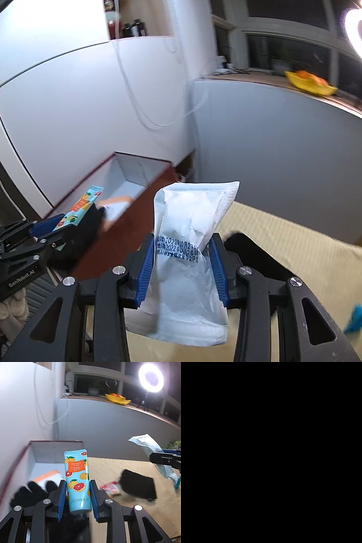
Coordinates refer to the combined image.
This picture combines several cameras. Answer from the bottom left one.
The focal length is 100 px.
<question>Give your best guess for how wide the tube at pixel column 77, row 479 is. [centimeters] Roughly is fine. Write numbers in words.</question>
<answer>three centimetres</answer>
